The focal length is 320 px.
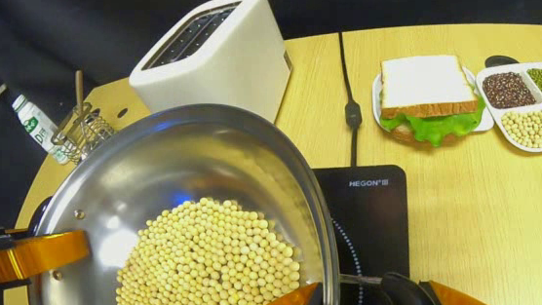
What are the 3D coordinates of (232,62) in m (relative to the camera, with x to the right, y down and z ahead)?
(-0.046, -0.107, 0.327)

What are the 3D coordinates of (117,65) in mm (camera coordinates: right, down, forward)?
(-489, -281, 845)

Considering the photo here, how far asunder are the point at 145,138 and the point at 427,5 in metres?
0.633

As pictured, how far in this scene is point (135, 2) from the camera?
683mm

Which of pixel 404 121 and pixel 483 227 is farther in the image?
pixel 404 121

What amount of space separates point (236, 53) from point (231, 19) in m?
0.057

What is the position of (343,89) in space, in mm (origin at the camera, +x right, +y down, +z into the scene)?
(100, -102, 432)

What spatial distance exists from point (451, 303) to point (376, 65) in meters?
0.424

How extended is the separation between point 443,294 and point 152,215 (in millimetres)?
235

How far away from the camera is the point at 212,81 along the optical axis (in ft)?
1.008

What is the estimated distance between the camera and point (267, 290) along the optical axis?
0.181 m

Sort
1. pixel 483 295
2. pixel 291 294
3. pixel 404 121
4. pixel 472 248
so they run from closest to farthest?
pixel 291 294, pixel 483 295, pixel 472 248, pixel 404 121

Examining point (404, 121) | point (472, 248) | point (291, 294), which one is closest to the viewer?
point (291, 294)

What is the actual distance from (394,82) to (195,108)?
0.781 ft

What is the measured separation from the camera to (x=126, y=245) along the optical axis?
0.253 meters

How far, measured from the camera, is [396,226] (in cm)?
22.8

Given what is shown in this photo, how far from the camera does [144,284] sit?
22.2cm

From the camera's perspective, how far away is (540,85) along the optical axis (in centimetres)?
27.7

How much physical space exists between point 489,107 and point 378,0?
0.426 metres

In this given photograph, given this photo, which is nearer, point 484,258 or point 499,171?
point 484,258

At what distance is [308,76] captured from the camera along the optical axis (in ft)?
1.585

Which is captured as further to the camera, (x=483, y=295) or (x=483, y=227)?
(x=483, y=227)

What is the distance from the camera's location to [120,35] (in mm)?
769
